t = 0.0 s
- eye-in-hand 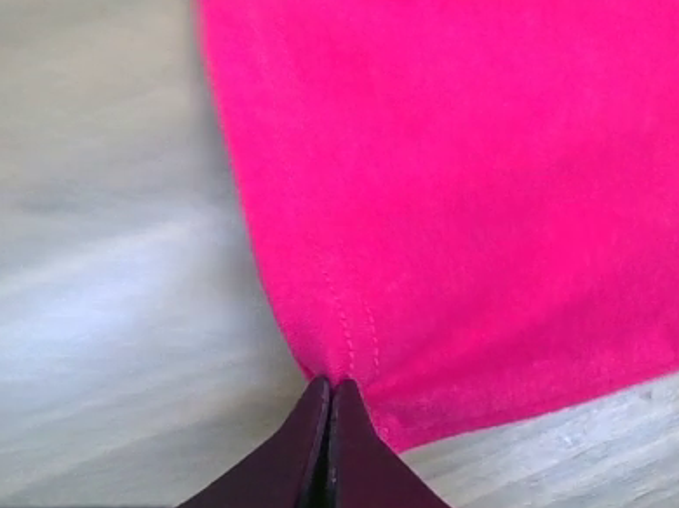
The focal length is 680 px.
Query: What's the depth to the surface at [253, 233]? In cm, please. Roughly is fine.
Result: about 18 centimeters
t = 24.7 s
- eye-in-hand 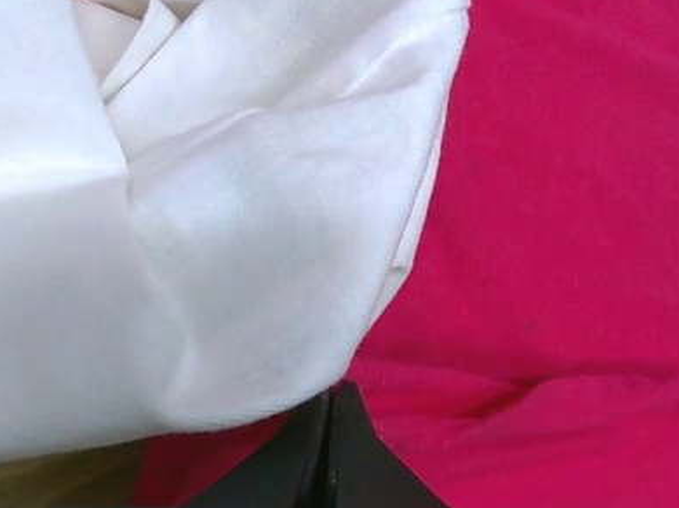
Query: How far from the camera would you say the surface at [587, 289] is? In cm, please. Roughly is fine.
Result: about 28 centimeters
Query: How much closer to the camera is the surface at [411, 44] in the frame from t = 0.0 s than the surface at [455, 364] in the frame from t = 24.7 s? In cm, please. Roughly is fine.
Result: 7 centimeters
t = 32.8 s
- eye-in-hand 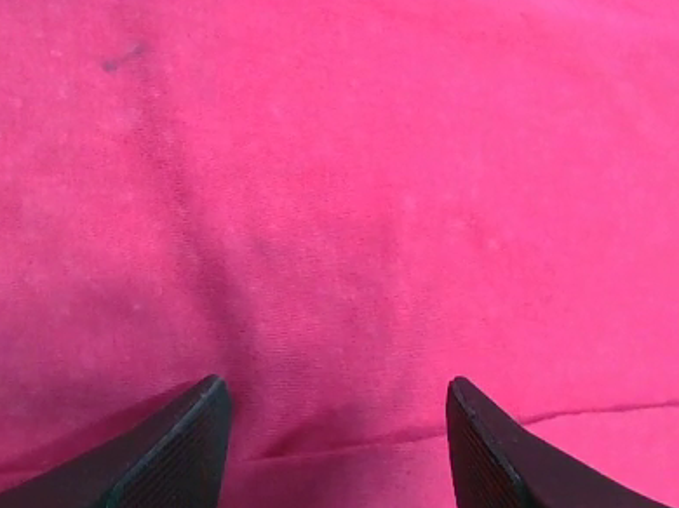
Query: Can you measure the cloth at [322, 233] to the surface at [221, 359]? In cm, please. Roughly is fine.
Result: about 4 centimeters
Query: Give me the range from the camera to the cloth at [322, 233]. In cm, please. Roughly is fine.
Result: about 17 centimeters
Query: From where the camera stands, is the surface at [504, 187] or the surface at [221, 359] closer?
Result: the surface at [221, 359]
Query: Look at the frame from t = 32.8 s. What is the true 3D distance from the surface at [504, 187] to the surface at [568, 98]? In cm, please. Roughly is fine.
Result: about 4 centimeters
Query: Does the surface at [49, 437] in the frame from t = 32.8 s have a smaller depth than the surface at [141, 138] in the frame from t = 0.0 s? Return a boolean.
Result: true
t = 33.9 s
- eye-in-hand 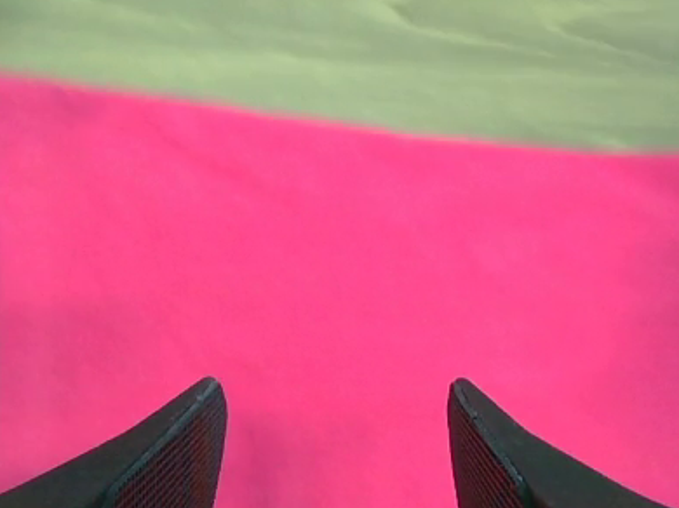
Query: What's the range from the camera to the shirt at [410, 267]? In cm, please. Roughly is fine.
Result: about 30 centimeters
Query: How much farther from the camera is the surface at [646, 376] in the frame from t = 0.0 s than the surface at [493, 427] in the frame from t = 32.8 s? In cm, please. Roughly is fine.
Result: 7 centimeters
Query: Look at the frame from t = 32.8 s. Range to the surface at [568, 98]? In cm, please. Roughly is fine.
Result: about 21 centimeters
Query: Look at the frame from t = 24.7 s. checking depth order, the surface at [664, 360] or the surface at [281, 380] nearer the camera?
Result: the surface at [281, 380]
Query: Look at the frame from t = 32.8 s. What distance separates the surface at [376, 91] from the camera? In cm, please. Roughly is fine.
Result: about 18 centimeters
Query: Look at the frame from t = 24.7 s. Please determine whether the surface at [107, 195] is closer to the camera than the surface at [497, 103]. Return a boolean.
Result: true
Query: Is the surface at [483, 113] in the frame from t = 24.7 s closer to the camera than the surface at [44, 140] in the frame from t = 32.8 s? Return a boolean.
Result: false
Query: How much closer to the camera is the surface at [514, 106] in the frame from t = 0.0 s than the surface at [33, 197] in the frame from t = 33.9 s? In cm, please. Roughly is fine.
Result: 6 centimeters
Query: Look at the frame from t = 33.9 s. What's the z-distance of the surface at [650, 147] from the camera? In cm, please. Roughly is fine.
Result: about 40 centimeters
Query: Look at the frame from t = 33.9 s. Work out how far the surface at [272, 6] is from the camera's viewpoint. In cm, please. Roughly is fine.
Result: about 31 centimeters
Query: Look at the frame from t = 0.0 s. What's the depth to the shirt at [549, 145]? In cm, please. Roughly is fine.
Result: about 18 centimeters
